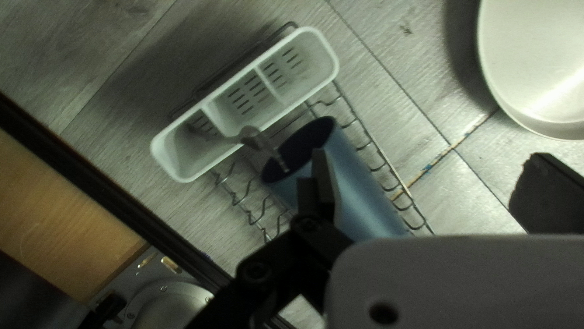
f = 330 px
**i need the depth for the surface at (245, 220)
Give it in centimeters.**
39.2 cm

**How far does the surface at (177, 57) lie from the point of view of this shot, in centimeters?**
33.7 cm

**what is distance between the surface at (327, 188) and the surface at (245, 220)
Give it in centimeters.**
28.9 cm

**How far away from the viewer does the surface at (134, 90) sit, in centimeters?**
34.4 cm

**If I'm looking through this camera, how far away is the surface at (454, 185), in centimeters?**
39.1 cm

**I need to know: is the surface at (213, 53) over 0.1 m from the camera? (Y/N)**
Y

